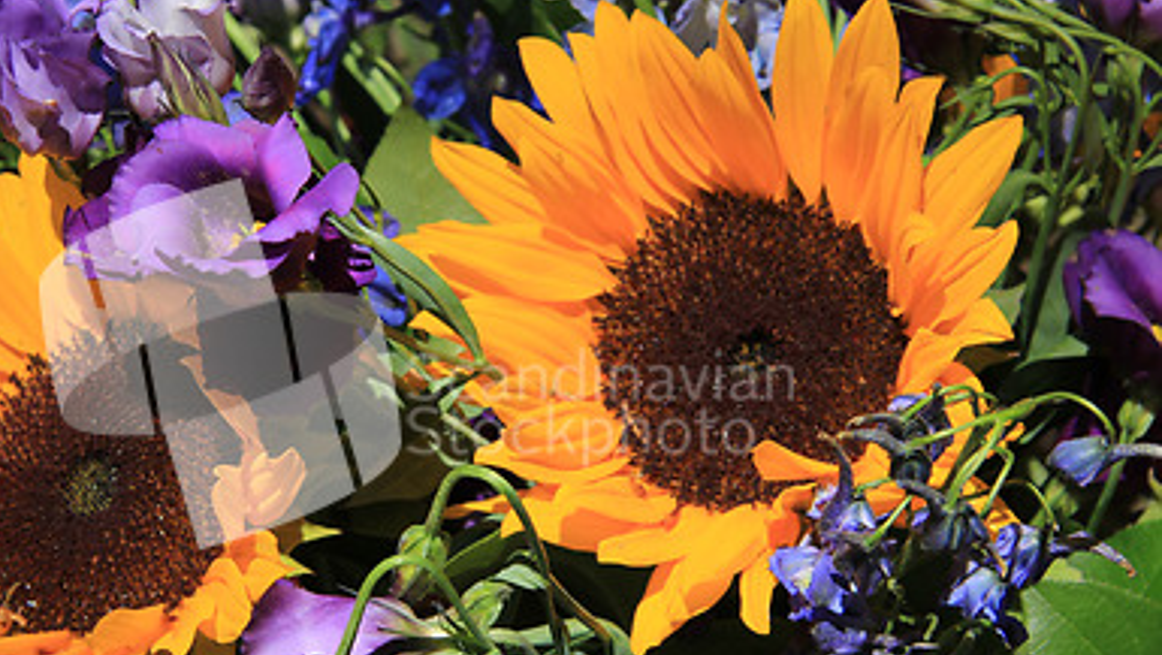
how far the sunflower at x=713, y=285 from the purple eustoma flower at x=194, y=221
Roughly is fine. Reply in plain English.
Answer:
Measured in 3D, the distance from the sunflower at x=713, y=285 to the purple eustoma flower at x=194, y=221 is 13 cm.
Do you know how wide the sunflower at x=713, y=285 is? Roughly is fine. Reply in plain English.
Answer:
The physical width of the sunflower at x=713, y=285 comes out to 13 cm.
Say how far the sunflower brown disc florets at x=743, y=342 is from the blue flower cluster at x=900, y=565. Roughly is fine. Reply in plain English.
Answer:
In the real scene, the sunflower brown disc florets at x=743, y=342 and the blue flower cluster at x=900, y=565 are separated by 9 cm, point to point.
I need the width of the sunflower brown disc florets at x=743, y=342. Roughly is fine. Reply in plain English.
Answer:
The width across the sunflower brown disc florets at x=743, y=342 works out to 6 cm.
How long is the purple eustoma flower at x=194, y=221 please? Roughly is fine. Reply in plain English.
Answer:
Along its longest axis, the purple eustoma flower at x=194, y=221 measures 5 cm.
